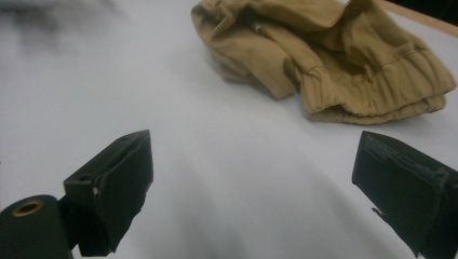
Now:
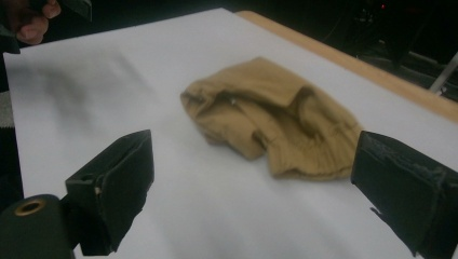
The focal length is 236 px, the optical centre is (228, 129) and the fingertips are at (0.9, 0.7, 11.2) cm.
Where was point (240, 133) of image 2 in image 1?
[268, 60]
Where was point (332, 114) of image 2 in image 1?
[393, 34]
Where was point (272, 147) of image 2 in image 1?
[308, 80]
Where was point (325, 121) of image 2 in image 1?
[382, 44]
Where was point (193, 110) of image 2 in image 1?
[208, 33]
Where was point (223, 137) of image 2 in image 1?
[245, 67]
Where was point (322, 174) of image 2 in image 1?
[374, 115]
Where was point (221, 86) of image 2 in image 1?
[245, 0]
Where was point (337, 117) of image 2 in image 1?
[401, 36]
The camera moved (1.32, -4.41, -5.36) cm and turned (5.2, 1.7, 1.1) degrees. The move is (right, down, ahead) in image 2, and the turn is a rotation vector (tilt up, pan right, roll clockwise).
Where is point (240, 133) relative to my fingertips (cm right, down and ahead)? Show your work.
In image 1: (268, 60)
Lens distortion: small
Corrected for the turn = (268, 60) rotated by (-5.2, -1.7, -1.1) degrees = (259, 82)
Disparity in y = 82 − 133 = -51 px
Pixels from centre = 82 − 129 = -47 px
Depth = (focal length × move down − pixels from centre × move ahead) ÷ disparity = (236 × (-4.41) − (-47) × (-5.36)) ÷ (-51) = (-1040.76 − 251.92) ÷ (-51) = -1292.68 ÷ (-51) = 25.3 cm
Right of the camera = (x − centre x) × depth ÷ focal length = (240 − 228) × 25.3 ÷ 236 = 1.3 cm
Down from the camera = (y − centre y) × depth ÷ focal length = (133 − 129) × 25.3 ÷ 236 = 0.4 cm
Offset = (right, down, depth) − fingertips = (1.3, 0.4, 25.3) − (0.9, 0.7, 11.2) = (0.4, -0.3, 14.1) cm
Between the fingers? no
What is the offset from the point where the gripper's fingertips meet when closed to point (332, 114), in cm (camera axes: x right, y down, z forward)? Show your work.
In image 1: (393, 34)
Lens distortion: small
Corrected for the turn = (393, 34) rotated by (-5.2, -1.7, -1.1) degrees = (376, 57)
Disparity in y = 57 − 114 = -57 px
Pixels from centre = 57 − 129 = -72 px
Depth = (focal length × move down − pixels from centre × move ahead) ÷ disparity = (236 × (-4.41) − (-72) × (-5.36)) ÷ (-57) = (-1040.76 − 385.92) ÷ (-57) = -1426.68 ÷ (-57) = 25.0 cm
Right of the camera = (x − centre x) × depth ÷ focal length = (332 − 228) × 25.0 ÷ 236 = 11.0 cm
Down from the camera = (y − centre y) × depth ÷ focal length = (114 − 129) × 25.0 ÷ 236 = -1.6 cm
Offset = (right, down, depth) − fingertips = (11.0, -1.6, 25.0) − (0.9, 0.7, 11.2) = (10.1, -2.3, 13.8) cm
Between the fingers? no
